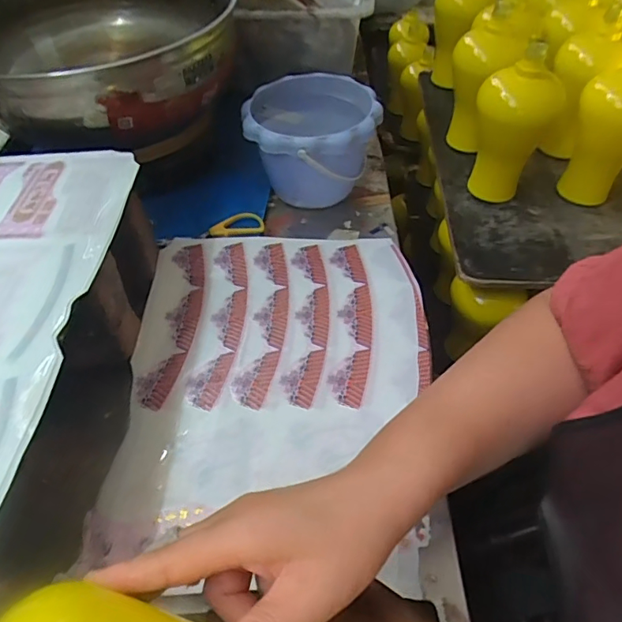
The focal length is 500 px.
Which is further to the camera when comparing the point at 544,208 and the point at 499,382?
the point at 544,208

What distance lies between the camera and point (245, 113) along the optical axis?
1.863 ft

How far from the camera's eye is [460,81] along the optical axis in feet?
2.328

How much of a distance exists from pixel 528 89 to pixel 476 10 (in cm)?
44.2

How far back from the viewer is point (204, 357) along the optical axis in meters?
0.482

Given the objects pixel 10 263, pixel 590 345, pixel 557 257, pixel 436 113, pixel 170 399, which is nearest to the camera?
pixel 590 345

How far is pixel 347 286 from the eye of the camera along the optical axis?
1.763ft

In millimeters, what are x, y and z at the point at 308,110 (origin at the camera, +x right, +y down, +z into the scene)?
(-4, -262, 644)

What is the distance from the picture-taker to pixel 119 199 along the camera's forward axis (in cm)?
42.5

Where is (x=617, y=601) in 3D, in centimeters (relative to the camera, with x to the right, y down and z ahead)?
(14.0, 13.2, 23.4)

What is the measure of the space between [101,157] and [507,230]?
0.529 m

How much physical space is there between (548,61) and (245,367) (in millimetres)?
513

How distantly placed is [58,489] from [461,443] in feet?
1.032

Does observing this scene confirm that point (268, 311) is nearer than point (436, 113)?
Yes

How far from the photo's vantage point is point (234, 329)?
505mm

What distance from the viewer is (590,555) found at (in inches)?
10.00

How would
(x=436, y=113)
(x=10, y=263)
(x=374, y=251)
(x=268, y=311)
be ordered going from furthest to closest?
(x=436, y=113)
(x=374, y=251)
(x=268, y=311)
(x=10, y=263)

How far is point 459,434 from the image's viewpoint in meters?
0.299

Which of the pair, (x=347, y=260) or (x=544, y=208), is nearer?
(x=347, y=260)

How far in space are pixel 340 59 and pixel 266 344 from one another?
530mm

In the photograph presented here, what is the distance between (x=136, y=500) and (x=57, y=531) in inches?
2.36

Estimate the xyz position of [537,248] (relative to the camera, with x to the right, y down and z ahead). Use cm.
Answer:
(30.4, -8.5, 67.6)

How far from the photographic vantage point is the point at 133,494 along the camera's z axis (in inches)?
15.80
